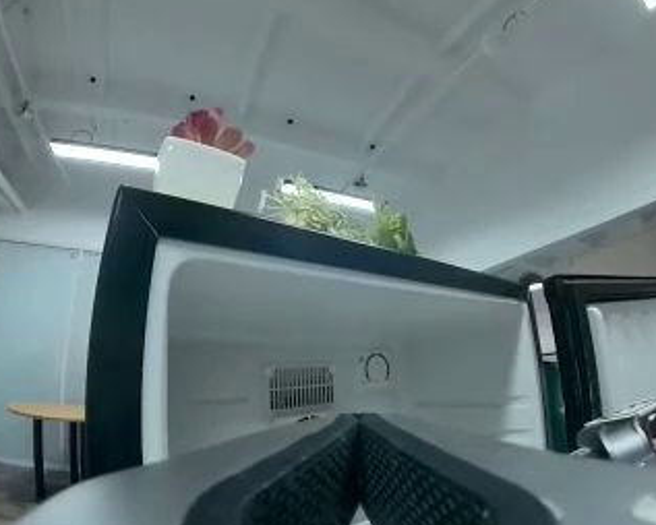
From the camera, how far is the point at column 330, row 112?
A. 11.4ft
B. 37.0ft
C. 20.5ft
D. 6.3ft
A
What is the depth value of the point at column 408, row 73?
A. 16.7ft
B. 9.6ft
B
Kindly provide the distance between the point at column 106, row 193 and the point at column 613, row 69.
A. 20.5ft
B. 13.7ft
C. 9.2ft
A
The point at column 613, row 69 nearer to the lens than the point at column 377, row 278?
A. No
B. Yes
A
Estimate how far from the lens the point at column 443, row 158 is.
A. 13.1ft
B. 9.2ft
C. 6.4ft
D. 18.7ft
A
